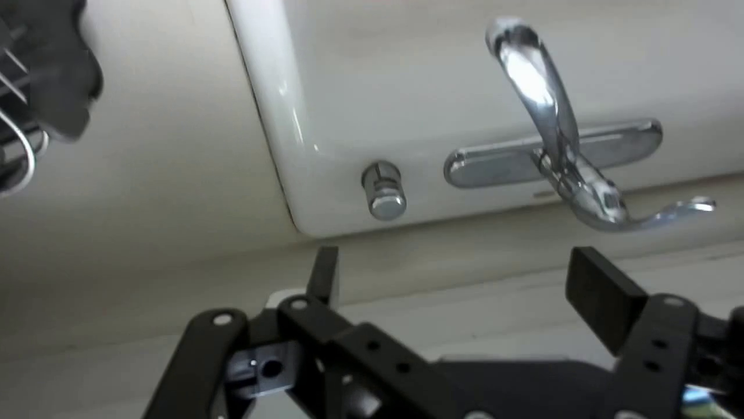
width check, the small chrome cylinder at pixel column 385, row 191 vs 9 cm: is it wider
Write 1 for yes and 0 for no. 0
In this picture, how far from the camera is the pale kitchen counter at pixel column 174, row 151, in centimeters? 43.6 cm
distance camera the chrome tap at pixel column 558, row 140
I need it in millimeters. 350 mm
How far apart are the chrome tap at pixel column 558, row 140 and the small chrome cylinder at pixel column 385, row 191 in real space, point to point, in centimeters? 17.2 cm
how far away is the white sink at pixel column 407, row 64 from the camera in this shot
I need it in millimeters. 409 mm
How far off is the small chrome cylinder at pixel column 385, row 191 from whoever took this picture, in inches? 17.4 in
